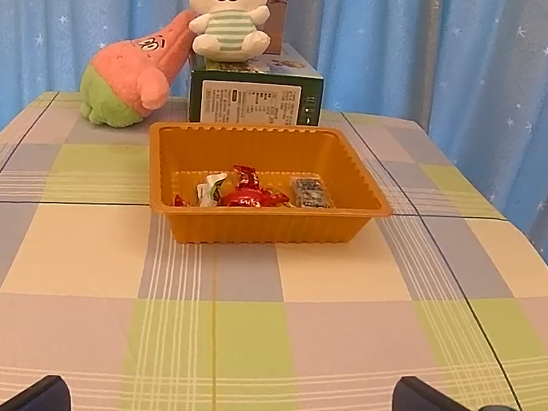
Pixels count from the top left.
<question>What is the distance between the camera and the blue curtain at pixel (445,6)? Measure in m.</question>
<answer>0.88 m</answer>
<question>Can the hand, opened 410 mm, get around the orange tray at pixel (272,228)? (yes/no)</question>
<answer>yes</answer>
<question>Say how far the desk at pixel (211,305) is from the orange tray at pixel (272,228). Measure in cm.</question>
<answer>12 cm</answer>
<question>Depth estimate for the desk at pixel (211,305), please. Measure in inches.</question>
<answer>19 in</answer>
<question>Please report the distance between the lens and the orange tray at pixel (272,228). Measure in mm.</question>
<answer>556 mm</answer>
